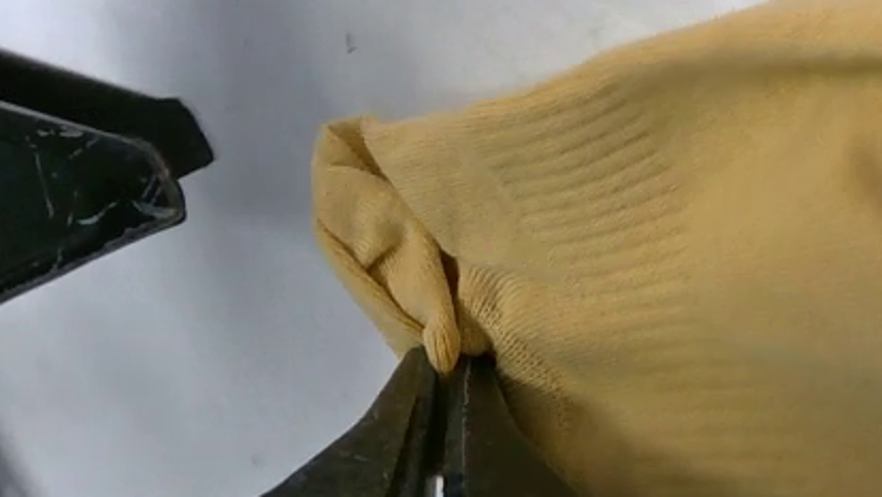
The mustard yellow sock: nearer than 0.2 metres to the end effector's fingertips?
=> yes
